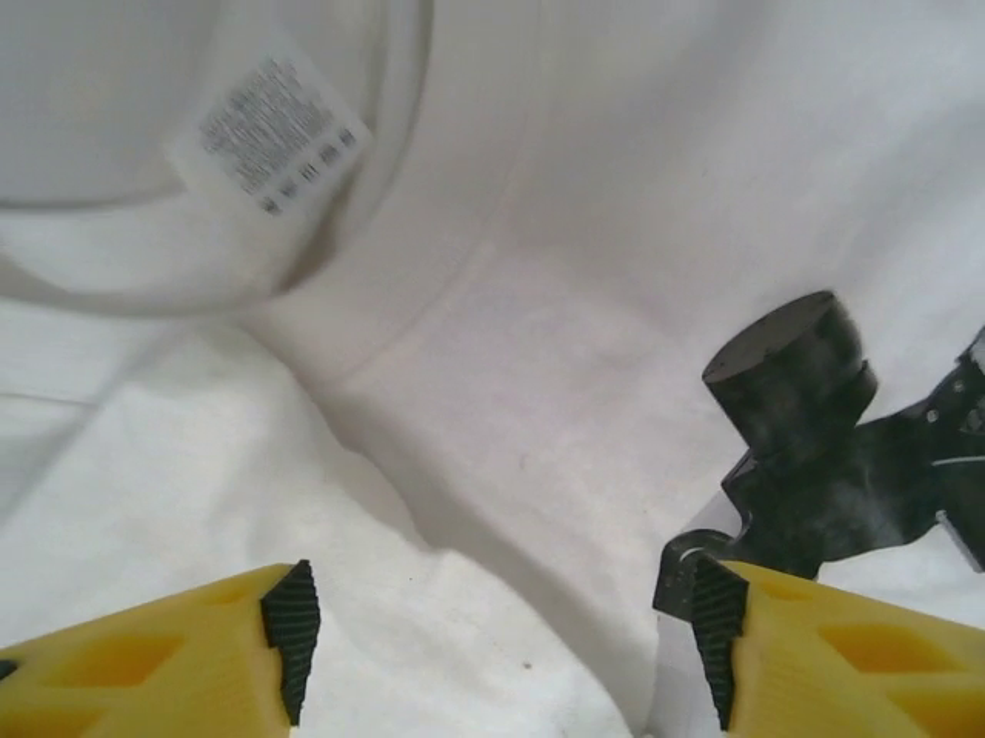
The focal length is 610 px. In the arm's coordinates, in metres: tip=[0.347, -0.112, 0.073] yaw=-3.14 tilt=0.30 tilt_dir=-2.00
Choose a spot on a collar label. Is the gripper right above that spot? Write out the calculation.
Collar label: at (270, 129)
Where the gripper would land: (472, 471)
Gap right in the image ≈ -0.042 m
Gap up in the image ≈ 0.080 m
Image right, in the arm's axes = (cos(yaw), sin(yaw)) = (cos(-3.14), sin(-3.14)) = (-1.000, -0.002)
Image up, in the arm's axes = (-sin(yaw), cos(yaw)) = (0.002, -1.000)
Move = gap right · image right + gap up · image up = -0.042 · (-1.000, -0.002) + 0.080 · (0.002, -1.000) = (0.042, -0.080) m
Goal = tip + move = (0.347, -0.112) + (0.042, -0.080) = (0.389, -0.192) m
Length of the move = √(0.042² + (-0.080)²) = 0.090 m
Lined up (within 0.02 m)? 0.090 ≥ 0.02, so no
